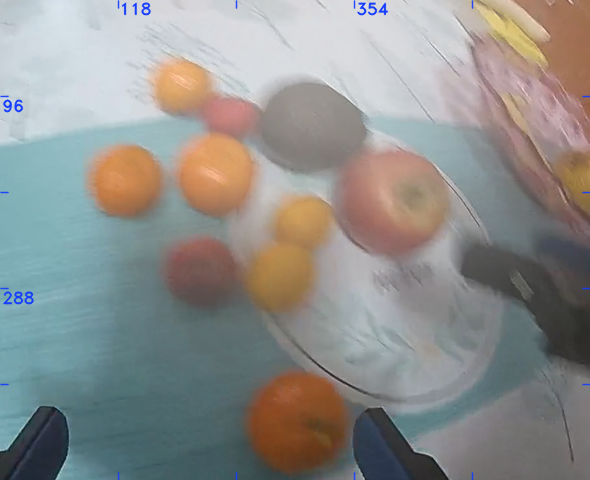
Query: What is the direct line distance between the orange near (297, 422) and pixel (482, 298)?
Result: about 18.2 centimeters
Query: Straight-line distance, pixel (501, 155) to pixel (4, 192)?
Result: about 43.2 centimeters
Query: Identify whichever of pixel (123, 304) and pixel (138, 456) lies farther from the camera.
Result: pixel (123, 304)
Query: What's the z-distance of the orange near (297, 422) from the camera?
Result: about 15.0 centimeters
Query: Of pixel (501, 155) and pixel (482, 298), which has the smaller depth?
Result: pixel (482, 298)
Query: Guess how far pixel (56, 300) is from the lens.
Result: about 17.1 centimeters
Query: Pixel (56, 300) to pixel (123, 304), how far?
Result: about 3.5 centimeters
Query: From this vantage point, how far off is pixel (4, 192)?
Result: about 18.9 centimeters
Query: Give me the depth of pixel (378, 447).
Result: about 9.6 centimeters
